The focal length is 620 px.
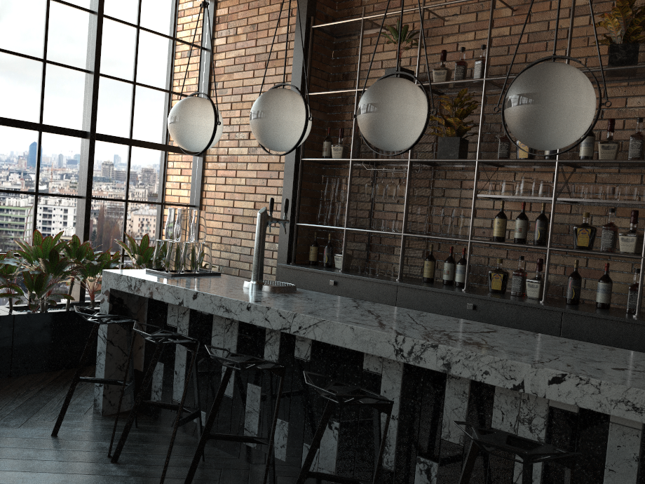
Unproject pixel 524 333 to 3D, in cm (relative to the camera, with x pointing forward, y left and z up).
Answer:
(277, -90, -41)

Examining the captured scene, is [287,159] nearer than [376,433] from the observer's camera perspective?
No

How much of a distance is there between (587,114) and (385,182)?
3048mm

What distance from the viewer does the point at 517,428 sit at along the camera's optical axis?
2.36 m

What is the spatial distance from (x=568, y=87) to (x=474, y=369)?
1086 millimetres

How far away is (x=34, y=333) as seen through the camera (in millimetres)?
4571

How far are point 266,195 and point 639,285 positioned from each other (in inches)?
126

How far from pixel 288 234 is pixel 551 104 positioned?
343 cm

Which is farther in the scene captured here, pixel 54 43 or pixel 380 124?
pixel 54 43

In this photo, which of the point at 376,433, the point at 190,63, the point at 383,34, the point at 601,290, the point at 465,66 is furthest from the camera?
the point at 190,63

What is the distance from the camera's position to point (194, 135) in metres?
3.71

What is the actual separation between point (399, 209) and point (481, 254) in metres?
0.83

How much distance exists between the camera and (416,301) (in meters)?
4.56

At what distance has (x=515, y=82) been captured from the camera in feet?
7.93

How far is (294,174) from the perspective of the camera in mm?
5478

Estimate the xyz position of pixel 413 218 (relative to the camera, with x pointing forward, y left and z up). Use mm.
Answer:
(4859, -709, 183)

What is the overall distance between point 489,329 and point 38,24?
4287 millimetres

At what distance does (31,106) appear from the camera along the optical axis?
196 inches

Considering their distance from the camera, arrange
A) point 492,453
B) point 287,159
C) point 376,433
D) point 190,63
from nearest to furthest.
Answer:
point 492,453
point 376,433
point 287,159
point 190,63

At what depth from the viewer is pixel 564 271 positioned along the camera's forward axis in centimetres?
436

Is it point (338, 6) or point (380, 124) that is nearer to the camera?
point (380, 124)

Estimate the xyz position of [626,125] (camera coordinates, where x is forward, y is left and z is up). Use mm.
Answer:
(4120, -2009, 767)

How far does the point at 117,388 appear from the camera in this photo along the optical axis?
391 centimetres
